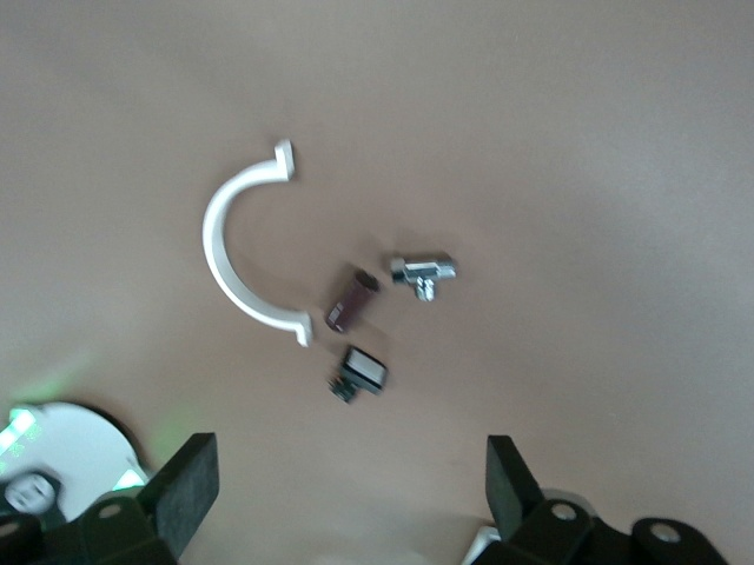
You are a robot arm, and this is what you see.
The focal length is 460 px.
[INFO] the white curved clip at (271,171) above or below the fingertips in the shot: Above.
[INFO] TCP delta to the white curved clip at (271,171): 8.6 cm left; 14.3 cm up; 24.8 cm forward.
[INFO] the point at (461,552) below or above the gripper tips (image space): Below.
